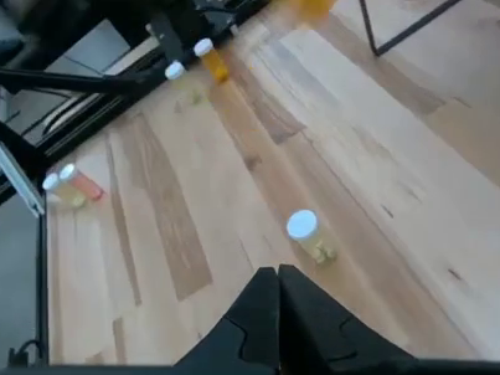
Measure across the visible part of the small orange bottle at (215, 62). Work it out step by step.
Real size ≈ 6.4 cm
Endpoints: (198, 41), (227, 77)
Size in pixels = √((227 - 198)² + (77 - 41)²) = 46 px
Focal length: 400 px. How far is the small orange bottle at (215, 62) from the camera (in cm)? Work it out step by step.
Distance from the camera = focal length · real size / size in pixels = 400 · 6.4 / 46 = 55.7 cm
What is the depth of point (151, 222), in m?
0.515
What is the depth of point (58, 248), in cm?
58.5
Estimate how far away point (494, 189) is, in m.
0.330
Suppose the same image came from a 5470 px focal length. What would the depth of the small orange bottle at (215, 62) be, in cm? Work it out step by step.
Distance from the camera = focal length · real size / size in pixels = 5470 · 6.4 / 46 = 761.0 cm
